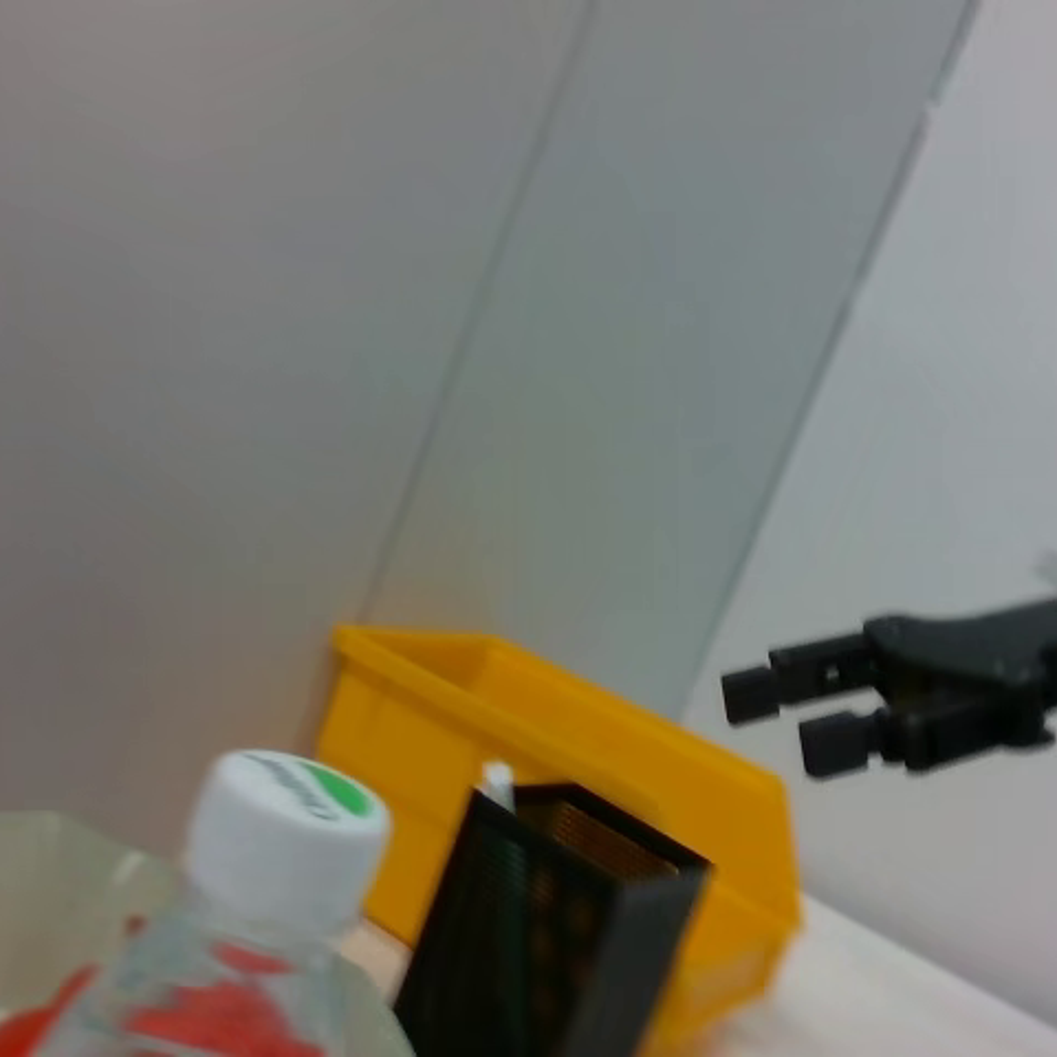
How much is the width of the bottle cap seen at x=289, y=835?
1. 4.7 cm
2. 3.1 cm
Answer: 2.
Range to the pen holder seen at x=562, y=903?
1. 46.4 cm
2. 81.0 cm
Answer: 1.
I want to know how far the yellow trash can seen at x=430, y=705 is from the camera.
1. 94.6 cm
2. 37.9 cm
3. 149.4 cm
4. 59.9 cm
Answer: 4.
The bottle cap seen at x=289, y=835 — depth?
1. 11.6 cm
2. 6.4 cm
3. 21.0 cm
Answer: 3.
